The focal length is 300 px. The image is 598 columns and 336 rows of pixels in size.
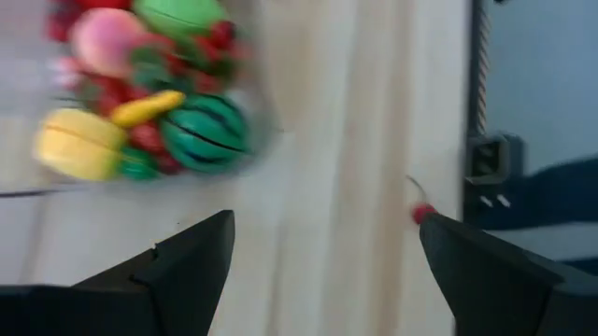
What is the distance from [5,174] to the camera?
232 millimetres

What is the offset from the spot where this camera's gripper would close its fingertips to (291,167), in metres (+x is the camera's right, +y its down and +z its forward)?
(-0.019, -0.022, 0.174)

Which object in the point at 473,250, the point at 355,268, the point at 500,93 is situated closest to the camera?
the point at 473,250

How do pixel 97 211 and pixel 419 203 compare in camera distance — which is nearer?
pixel 97 211

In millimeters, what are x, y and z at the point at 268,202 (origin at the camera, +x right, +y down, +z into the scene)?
(-30, 28, 275)

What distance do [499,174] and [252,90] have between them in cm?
24.3

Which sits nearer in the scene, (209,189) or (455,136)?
(209,189)

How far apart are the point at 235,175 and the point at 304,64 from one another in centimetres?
12.8

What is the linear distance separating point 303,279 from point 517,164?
8.73 inches

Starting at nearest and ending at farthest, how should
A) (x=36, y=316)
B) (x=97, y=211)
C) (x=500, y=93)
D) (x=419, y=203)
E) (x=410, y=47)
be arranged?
(x=36, y=316), (x=97, y=211), (x=419, y=203), (x=410, y=47), (x=500, y=93)

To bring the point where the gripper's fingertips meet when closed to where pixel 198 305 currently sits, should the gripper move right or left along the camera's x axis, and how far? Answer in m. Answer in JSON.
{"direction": "left", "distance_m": 0.037}

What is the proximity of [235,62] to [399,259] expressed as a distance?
23.8 cm

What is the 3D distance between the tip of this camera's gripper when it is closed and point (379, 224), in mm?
201

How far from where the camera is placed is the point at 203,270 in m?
0.080

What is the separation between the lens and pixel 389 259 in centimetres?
29.3

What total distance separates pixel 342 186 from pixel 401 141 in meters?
0.081

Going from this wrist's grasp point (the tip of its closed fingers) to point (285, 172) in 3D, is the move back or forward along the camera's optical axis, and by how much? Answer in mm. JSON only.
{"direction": "forward", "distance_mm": 172}

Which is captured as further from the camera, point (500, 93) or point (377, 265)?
point (500, 93)

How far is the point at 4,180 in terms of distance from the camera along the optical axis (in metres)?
0.231

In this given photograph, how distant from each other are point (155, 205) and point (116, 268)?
0.675 ft

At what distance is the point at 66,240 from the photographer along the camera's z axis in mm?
235

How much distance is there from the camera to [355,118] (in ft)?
0.999

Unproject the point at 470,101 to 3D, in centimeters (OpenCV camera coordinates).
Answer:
(18.9, -7.8, 33.7)

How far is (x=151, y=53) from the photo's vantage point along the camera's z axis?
22.5cm

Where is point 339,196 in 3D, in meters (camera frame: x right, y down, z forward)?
(0.036, 0.025, 0.290)

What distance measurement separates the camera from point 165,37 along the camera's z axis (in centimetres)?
24.0

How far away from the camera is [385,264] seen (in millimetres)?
292
